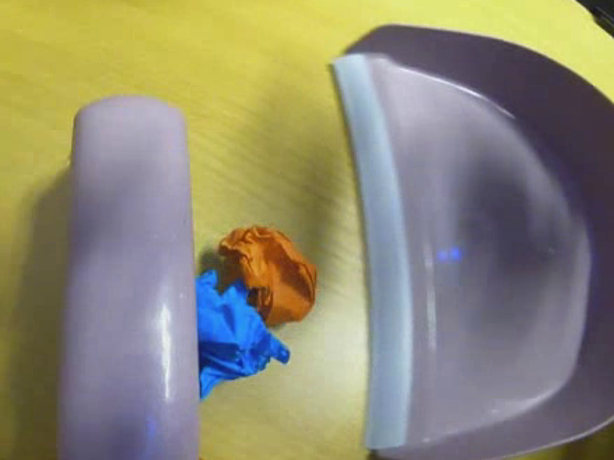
Operator: The surface at (452,299) closer than 9.2 centimetres to the lens? Answer yes or no.
Robot: No.
Operator: Camera-to-surface at (63,46) range? Don't use digits.
Robot: Seventeen centimetres.
Operator: Judge whether the surface at (353,245) lies more than 7 centimetres away from the camera. Answer yes or no.
Robot: Yes.
Operator: The surface at (272,162) to the surface at (63,46), how far? Don't use digits.
Robot: Eleven centimetres.
Operator: So how far away from us is the surface at (17,70) in this picture? Don't use digits.
Robot: Sixteen centimetres.
Operator: How far off is the surface at (332,267) from whoever took this picture? Don't use digits.
Robot: Seventeen centimetres.
Operator: Camera-to-surface at (272,162) range? Don't use digits.
Robot: Eighteen centimetres.
